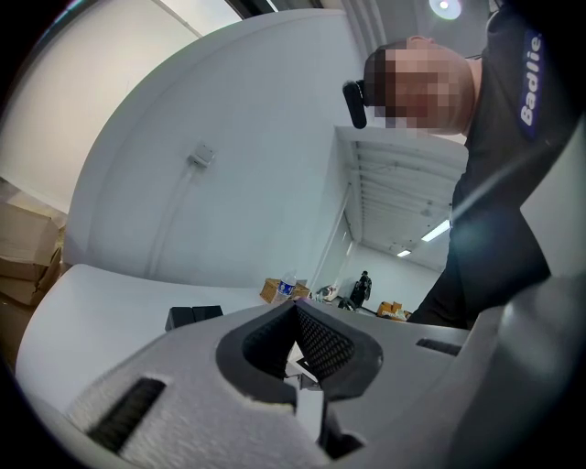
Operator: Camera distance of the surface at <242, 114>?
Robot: roughly 49.8 cm
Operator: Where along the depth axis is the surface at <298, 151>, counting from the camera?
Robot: roughly 90.2 cm
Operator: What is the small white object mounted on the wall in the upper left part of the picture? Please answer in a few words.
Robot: A wall-mounted electrical outlet or switch box.
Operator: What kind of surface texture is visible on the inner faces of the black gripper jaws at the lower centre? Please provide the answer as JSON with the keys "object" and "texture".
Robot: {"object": "inner faces of the black gripper jaws", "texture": "fine grid of small raised bumps"}
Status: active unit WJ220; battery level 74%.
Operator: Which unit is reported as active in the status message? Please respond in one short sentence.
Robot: The active unit is WJ220.
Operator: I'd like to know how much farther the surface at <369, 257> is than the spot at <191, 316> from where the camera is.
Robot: roughly 480.3 cm
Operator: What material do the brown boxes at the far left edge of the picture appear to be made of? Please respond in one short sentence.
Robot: They appear to be made of cardboard.
